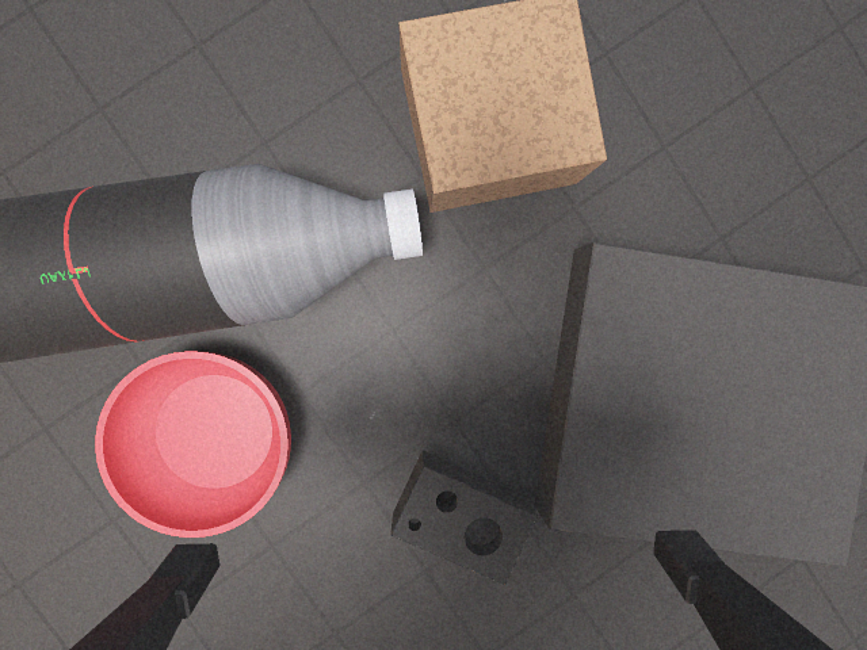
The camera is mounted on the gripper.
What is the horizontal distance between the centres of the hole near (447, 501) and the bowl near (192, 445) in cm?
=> 12.4
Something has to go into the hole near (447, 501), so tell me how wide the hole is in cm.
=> 1.1
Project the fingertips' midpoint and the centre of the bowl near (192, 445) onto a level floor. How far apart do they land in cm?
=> 10.9
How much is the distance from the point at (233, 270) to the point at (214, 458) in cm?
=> 11.6
